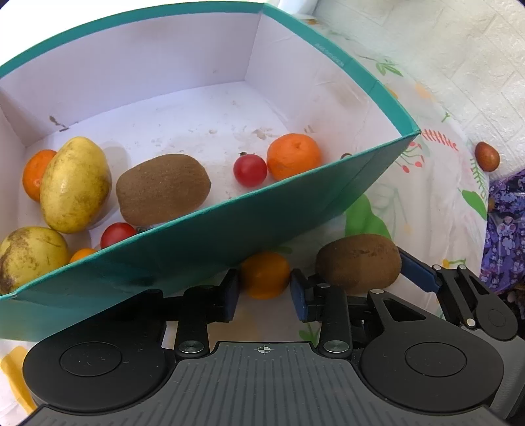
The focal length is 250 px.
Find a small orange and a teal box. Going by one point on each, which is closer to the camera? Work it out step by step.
Small orange: at (292, 154), depth ≈ 18.9 cm
Teal box: at (208, 82), depth ≈ 25.1 cm
Compare the depths: 18.9 < 25.1
Closer to the camera: small orange
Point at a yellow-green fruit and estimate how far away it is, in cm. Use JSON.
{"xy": [75, 187], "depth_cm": 11.8}
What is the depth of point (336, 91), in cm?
17.3
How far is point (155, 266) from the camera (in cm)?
8.6
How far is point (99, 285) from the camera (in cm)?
7.2
